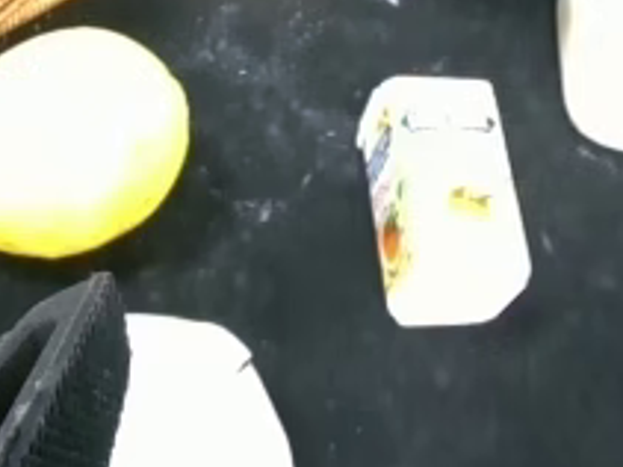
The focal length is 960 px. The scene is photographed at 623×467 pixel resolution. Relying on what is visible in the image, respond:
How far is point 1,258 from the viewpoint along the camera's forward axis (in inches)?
12.76

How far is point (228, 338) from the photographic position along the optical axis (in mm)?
302

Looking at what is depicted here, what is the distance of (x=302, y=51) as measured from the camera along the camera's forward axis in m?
0.387

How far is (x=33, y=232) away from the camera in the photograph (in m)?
0.296

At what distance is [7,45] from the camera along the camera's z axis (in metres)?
0.363

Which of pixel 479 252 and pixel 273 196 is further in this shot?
pixel 273 196

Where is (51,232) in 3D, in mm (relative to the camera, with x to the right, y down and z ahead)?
(-78, 0, 298)

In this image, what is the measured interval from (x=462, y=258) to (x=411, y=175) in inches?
1.33

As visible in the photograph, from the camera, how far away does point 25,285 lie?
322 mm

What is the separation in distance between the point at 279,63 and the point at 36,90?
114 mm

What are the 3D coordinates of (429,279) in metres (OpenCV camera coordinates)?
(0.040, 0.016, 0.317)

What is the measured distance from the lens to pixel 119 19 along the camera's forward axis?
378 millimetres

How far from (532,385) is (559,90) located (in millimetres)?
136

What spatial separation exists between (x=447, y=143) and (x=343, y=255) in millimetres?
55

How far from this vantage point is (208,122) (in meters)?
0.365

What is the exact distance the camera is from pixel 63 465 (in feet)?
0.336

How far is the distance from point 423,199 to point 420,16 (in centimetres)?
11.8

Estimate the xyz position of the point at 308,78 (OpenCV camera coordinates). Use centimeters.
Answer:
(0.0, -6.0, 38.2)

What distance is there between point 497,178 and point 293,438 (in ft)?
0.370
